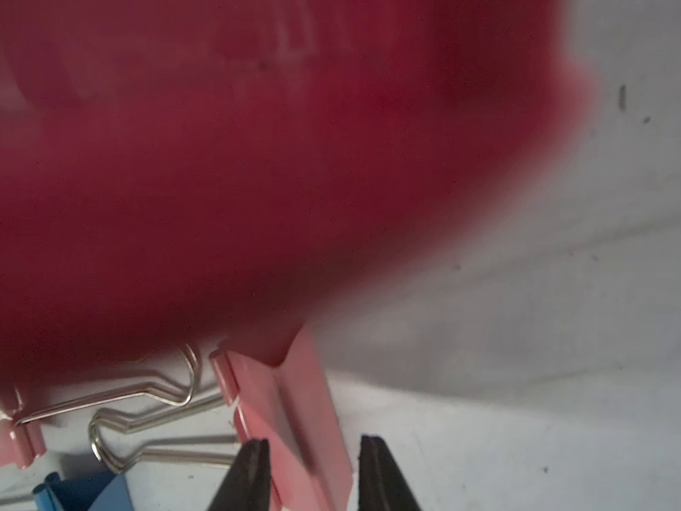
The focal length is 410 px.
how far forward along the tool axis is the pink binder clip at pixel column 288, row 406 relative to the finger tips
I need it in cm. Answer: 1.2
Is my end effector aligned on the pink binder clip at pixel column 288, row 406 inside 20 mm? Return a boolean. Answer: True
